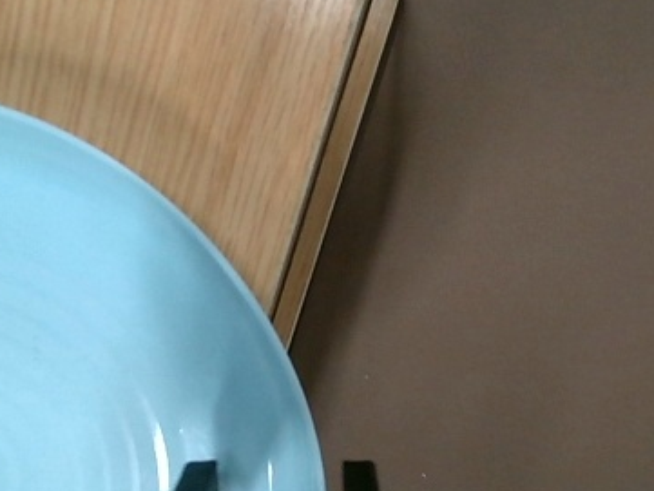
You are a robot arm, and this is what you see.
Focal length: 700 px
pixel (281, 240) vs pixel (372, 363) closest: Pixel (281, 240)
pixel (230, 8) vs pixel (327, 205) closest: Pixel (230, 8)
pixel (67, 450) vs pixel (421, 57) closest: Pixel (67, 450)
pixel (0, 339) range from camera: 160 mm
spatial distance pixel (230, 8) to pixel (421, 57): 172 mm
